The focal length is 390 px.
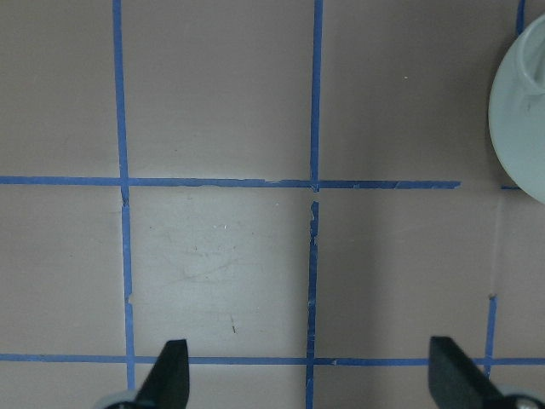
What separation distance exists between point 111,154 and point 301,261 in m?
0.272

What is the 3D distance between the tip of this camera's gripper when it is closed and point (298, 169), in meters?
0.350

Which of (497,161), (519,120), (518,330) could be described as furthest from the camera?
(518,330)

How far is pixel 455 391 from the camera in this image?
12.4 cm

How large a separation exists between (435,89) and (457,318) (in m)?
0.299

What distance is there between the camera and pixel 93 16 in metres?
0.465

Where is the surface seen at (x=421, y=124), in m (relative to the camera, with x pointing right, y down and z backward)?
(0.181, -0.100, -0.487)

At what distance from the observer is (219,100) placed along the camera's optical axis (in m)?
0.481

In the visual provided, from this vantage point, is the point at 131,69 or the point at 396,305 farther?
the point at 396,305

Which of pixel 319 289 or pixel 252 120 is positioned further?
pixel 319 289

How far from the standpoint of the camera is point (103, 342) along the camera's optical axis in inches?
20.64

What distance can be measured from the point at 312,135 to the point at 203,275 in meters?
0.226

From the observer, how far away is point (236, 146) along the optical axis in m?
0.489

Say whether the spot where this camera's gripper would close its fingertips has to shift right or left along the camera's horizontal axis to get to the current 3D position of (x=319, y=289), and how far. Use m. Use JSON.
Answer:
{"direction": "right", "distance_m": 0.046}

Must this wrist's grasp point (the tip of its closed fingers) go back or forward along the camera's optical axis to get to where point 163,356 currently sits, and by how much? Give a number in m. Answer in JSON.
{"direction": "back", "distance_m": 0.029}

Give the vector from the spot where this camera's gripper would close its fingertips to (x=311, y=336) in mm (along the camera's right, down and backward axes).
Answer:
(36, 116, -366)

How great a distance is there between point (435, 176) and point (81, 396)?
552mm

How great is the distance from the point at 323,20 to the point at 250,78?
11.0 centimetres

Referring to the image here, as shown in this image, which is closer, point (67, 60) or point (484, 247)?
point (67, 60)

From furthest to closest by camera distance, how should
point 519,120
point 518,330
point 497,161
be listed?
point 518,330 > point 497,161 > point 519,120

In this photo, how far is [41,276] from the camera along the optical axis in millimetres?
510

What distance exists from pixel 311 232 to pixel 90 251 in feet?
0.931

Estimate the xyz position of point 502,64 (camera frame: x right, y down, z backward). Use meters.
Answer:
(0.265, -0.165, -0.458)

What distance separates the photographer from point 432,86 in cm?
48.1

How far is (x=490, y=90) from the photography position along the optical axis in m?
0.482

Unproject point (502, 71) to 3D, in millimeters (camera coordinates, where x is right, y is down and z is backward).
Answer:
(265, -157, -458)

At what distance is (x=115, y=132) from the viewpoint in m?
0.485
